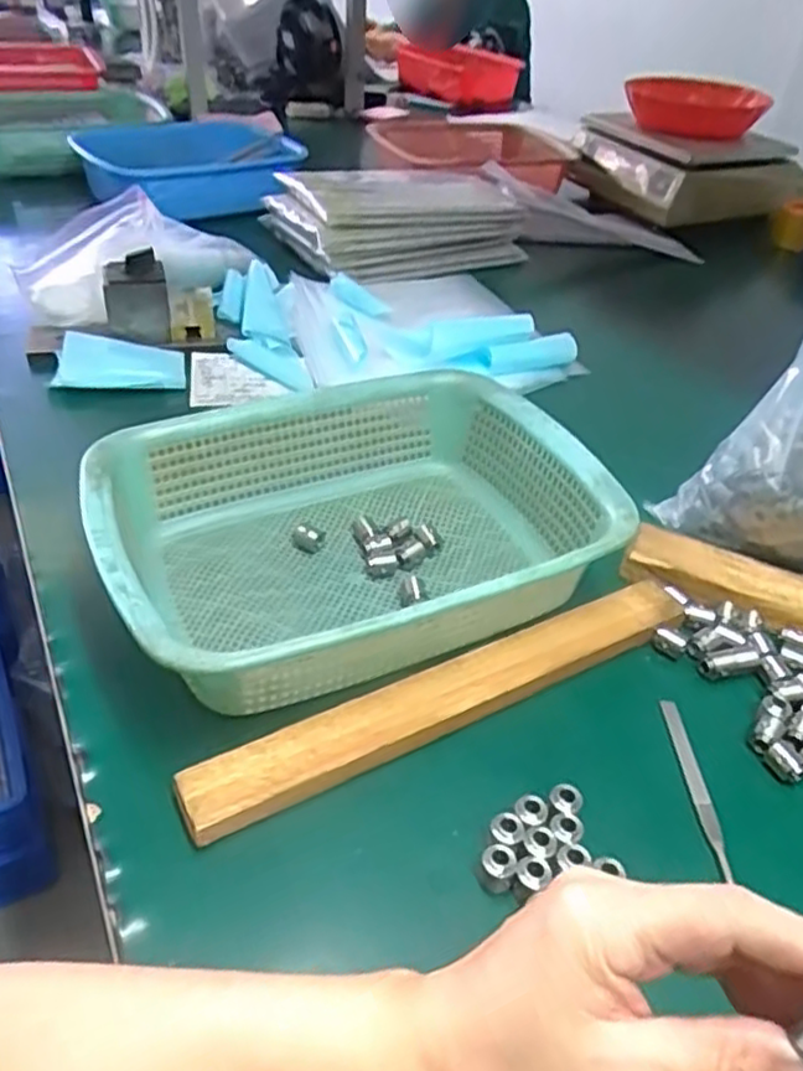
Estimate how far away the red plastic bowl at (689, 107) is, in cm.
114.8
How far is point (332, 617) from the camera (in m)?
0.45
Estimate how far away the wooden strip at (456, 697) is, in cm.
43.0
